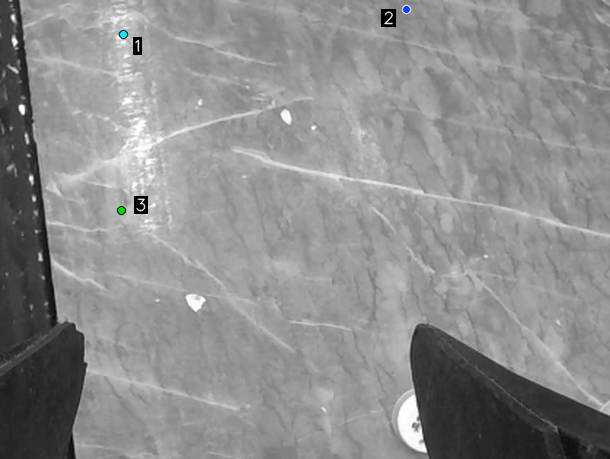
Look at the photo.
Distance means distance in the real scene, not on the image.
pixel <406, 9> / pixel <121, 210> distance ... 182 millimeters
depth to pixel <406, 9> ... 311 millimeters
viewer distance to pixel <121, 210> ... 293 millimeters
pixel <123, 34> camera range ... 306 millimeters
